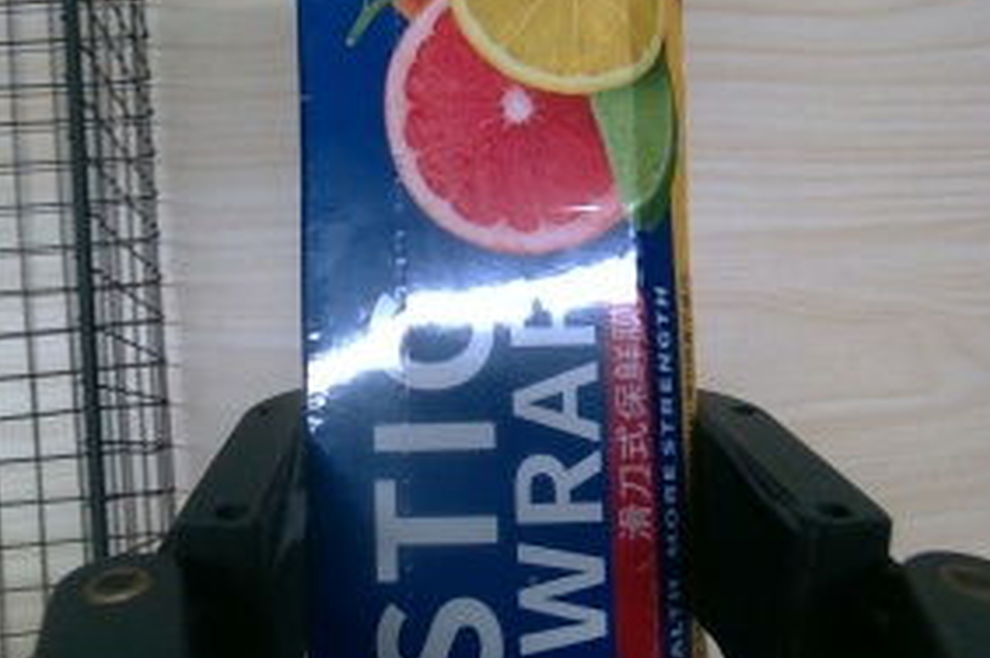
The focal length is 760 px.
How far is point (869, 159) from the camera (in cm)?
26.2
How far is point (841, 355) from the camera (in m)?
0.26
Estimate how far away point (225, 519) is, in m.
0.07
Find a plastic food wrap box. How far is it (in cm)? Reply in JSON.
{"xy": [491, 414], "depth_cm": 8.7}
